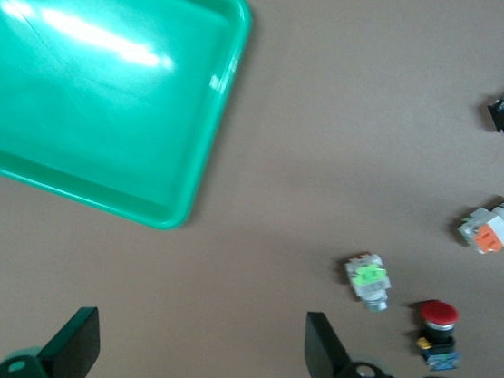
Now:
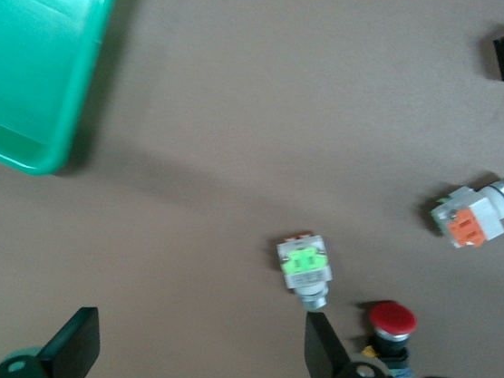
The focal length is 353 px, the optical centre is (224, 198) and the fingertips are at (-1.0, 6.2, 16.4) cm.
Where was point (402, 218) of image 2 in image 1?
[436, 235]
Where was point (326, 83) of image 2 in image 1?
[372, 145]
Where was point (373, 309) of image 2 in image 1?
[423, 307]
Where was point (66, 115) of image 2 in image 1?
[191, 185]
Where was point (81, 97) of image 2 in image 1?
[201, 170]
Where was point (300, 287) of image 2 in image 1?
[366, 295]
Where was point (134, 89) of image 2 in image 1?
[233, 158]
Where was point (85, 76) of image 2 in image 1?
[205, 155]
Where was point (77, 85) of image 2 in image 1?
[200, 162]
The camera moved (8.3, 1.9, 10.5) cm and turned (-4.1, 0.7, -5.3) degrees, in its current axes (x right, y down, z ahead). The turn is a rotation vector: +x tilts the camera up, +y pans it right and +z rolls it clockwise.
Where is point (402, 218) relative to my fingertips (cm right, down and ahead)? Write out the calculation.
In image 1: (436, 235)
Lens distortion: small, but the parallax is too slight for a reliable depth
Depth by eye: about 30.5 cm
Right of the camera = (x - centre x) * depth / focal length = (402 - 224) * 30.5 / 353 = 15.4 cm
Down from the camera = (y - centre y) * depth / focal length = (218 - 198) * 30.5 / 353 = 1.7 cm
From the fingertips = (right, down, depth) - fingertips = (15.4, 1.7, 30.5) - (-1.0, 6.2, 16.4) = (16.4, -4.5, 14.1) cm
Is that point where the fingertips would close? no
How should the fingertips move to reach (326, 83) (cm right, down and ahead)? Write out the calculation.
In image 1: (372, 145)
Lens distortion: small
With the camera's turn undone = (372, 145) rotated by (4.1, -0.7, 5.3) degrees = (374, 133)
Shift in y = 133 - 83 = 50 px
Pixels from centre = 133 - 198 = -65 px
Depth = (focal length * move down - pixels from centre * move ahead) / shift = (353 * 1.9 - (-65) * 10.5) / 50 = (670.7 - (-682.5)) / 50 = 1353.2 / 50 = 27.1 cm
Right of the camera = (x - centre x) * depth / focal length = (326 - 224) * 27.1 / 353 = 7.8 cm
Down from the camera = (y - centre y) * depth / focal length = (83 - 198) * 27.1 / 353 = -8.8 cm
From the fingertips = (right, down, depth) - fingertips = (7.8, -8.8, 27.1) - (-1.0, 6.2, 16.4) = (8.8, -15.0, 10.7) cm
Is that point where the fingertips would close? no
